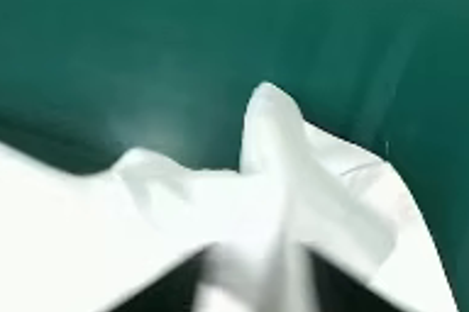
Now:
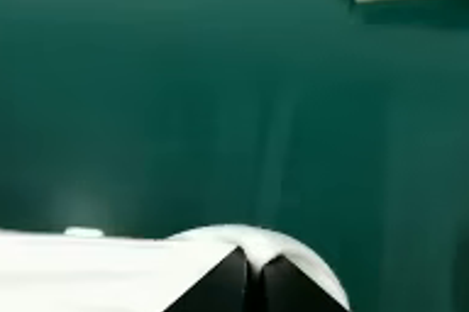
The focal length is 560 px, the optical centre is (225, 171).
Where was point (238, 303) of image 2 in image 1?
on the gripper
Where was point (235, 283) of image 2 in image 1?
on the gripper
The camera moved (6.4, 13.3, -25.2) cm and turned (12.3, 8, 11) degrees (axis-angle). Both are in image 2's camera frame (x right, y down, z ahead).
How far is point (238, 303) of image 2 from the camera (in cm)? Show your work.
Same point in image 1: it moves with the camera, so can't triangulate
Depth ≈ 12.8 cm
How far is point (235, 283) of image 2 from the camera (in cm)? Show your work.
Same point in image 1: it moves with the camera, so can't triangulate
Depth ≈ 13.5 cm
